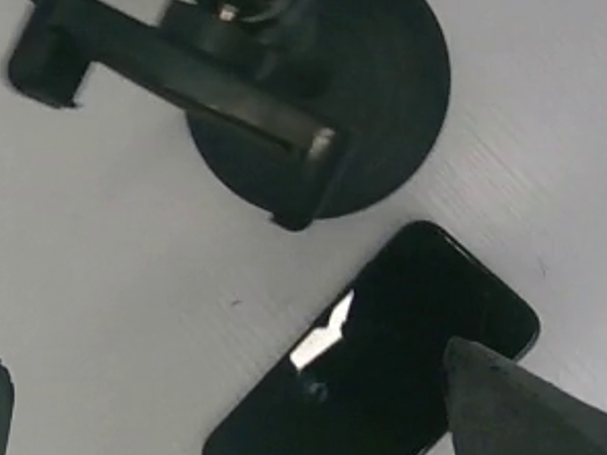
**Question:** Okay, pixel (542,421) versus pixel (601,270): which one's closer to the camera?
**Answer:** pixel (542,421)

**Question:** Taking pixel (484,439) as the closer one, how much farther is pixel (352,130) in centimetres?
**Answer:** 20.1

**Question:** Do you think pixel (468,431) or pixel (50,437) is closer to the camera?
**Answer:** pixel (468,431)

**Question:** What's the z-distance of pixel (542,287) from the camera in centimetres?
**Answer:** 33.5

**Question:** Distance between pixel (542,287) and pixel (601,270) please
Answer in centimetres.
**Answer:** 2.4

